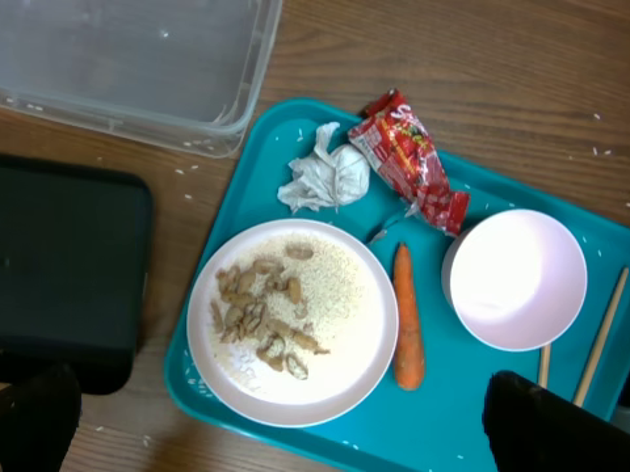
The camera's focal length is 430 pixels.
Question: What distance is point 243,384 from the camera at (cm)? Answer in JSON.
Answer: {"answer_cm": 38.6}

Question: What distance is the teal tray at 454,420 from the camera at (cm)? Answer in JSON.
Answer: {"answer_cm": 41.9}

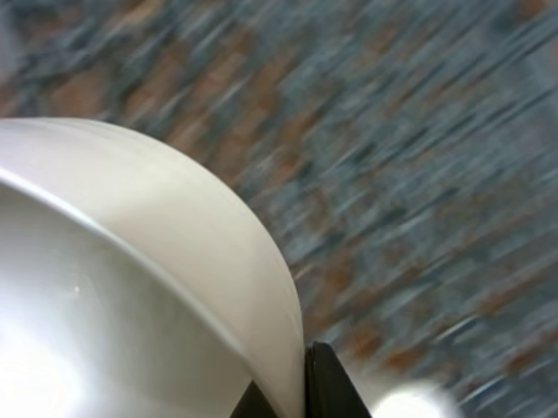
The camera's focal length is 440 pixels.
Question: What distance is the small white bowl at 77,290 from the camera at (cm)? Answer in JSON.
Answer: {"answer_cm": 14.1}

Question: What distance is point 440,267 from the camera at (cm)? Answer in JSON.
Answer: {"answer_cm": 36.6}

